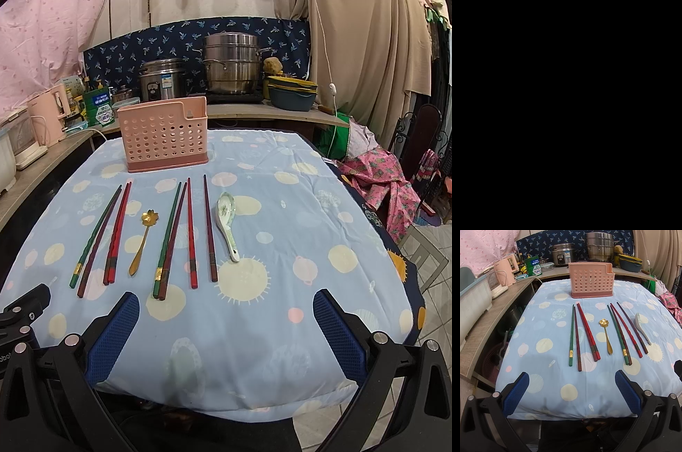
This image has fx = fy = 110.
Prompt: Which one is closer up, the wooden counter @ <485, 322> or the white ceramic spoon @ <638, 325>?
Response: The white ceramic spoon

Prompt: Is the separation between the gold flower-bowl spoon @ <606, 336> and the camera under 50 cm? (Y/N)
Response: Y

Prompt: The pink perforated utensil holder @ <591, 280> is it farther from camera than the point at <635, 263>? (Y/N)
Response: N

Prompt: I'd like the distance from the camera to the pink kettle @ <507, 273>. No need to be exact.
Response: 54 cm

Prompt: Estimate depth: the point at <547, 380>. No need to be exact.
Response: 21 cm

Prompt: Distance to the point at <510, 291> exceeds distance to the point at <630, 364> by how much? No need to be exact.
Response: 30 cm

Prompt: how far away is the point at <627, 266> from the camera in this shot
No need to be exact.
Response: 65 cm

